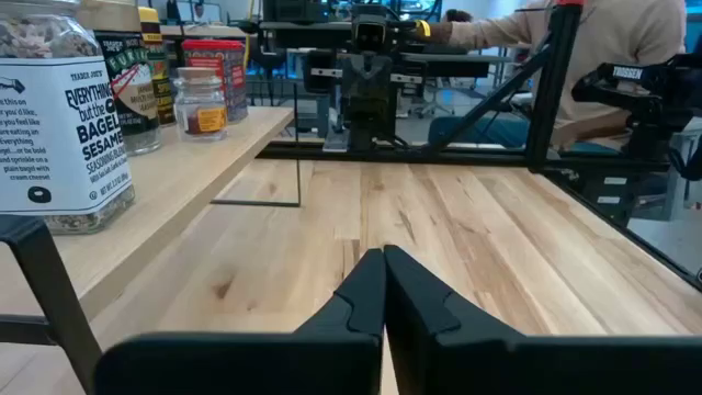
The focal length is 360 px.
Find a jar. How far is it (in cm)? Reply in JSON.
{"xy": [201, 108], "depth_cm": 30.3}
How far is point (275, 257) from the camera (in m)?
0.439
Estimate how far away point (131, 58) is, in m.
0.254
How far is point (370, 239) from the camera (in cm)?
48.6
